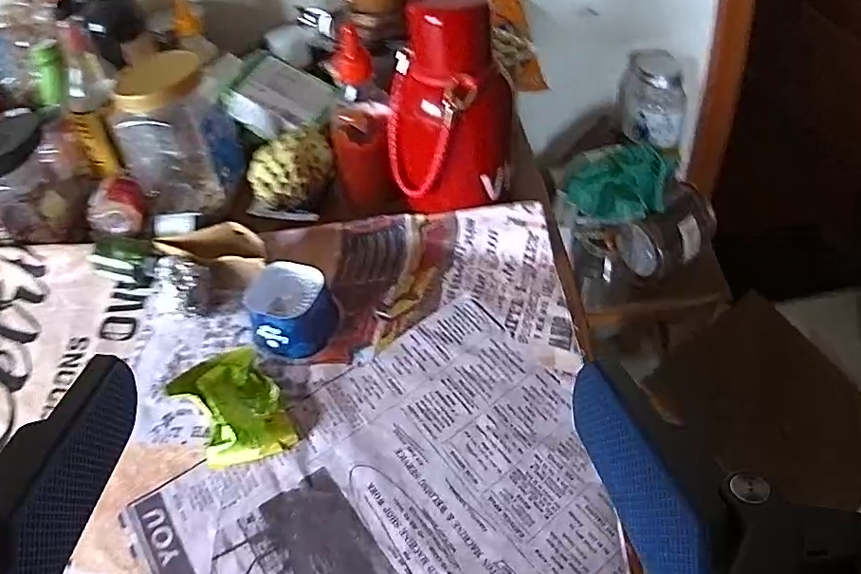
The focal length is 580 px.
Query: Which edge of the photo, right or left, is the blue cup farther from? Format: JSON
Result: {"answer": "right"}
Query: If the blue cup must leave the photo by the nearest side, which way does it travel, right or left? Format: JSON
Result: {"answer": "left"}
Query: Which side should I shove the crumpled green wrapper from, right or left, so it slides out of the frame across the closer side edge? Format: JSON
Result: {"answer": "right"}
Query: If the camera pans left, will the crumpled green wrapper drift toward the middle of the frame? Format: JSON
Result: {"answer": "yes"}
